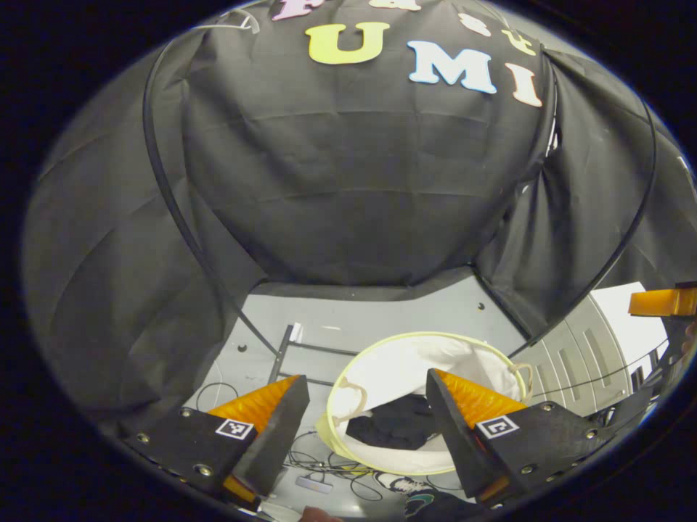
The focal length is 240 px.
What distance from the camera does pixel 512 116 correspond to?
562mm

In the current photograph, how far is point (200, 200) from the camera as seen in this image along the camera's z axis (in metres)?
0.759

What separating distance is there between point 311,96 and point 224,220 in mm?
662

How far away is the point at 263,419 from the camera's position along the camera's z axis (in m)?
0.096

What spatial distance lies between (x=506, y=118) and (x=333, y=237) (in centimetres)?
93.9

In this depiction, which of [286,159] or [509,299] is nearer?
[286,159]

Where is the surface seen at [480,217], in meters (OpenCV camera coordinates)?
(0.592, -0.226, 0.912)

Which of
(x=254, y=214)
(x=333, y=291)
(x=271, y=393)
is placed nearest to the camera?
(x=271, y=393)

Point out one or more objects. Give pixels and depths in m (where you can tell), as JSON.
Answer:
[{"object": "laundry hamper", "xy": [380, 356]}, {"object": "grey floor", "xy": [394, 319], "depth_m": 0.976}]

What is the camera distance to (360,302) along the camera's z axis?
1.074 m

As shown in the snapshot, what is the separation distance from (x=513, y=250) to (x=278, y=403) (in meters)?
1.249

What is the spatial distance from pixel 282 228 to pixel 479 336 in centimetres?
100.0

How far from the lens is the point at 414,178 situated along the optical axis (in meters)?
0.799

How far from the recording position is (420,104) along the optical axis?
595 mm

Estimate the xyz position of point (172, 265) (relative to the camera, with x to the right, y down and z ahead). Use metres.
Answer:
(-0.639, 0.015, 0.663)

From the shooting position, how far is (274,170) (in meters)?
0.774

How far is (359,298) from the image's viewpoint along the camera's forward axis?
3.618 feet

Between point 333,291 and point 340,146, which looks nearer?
point 340,146
